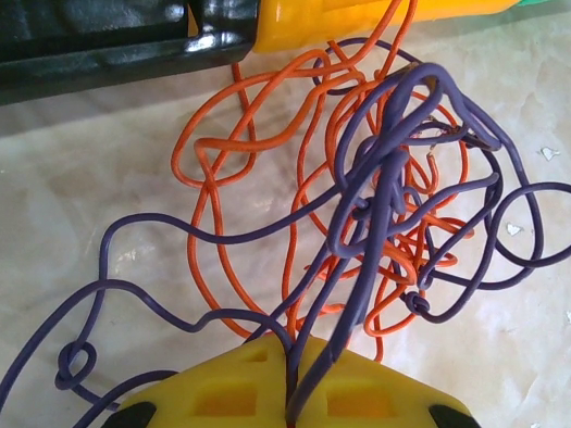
Quick one: depth of the spot at pixel (216, 269)?
A. 118 mm B. 240 mm C. 490 mm
A
Determine the distance from the spot at pixel (3, 118) to the spot at pixel (525, 399).
A. 203 mm B. 127 mm
A
Answer this for the image: the spot at pixel (106, 52) closer to the camera than the spot at pixel (384, 339)?
A. Yes B. No
A
Along the viewing direction, how far away is the spot at pixel (525, 399)?
A. 173 mm B. 105 mm C. 284 mm D. 466 mm
A
Estimate how far from the lens the spot at pixel (3, 118) is.
A. 98 mm B. 68 mm
A
Which of the two, the spot at pixel (65, 22) or the spot at pixel (53, 268), is further from the camera?
A. the spot at pixel (65, 22) B. the spot at pixel (53, 268)
B
If you stretched a string from the spot at pixel (53, 268) straight to the spot at pixel (216, 269), how long would it be?
A. 12 mm B. 22 mm C. 40 mm
C
What is the true 3D distance from the spot at pixel (106, 52) to the spot at pixel (65, 22), in mm?
8 mm
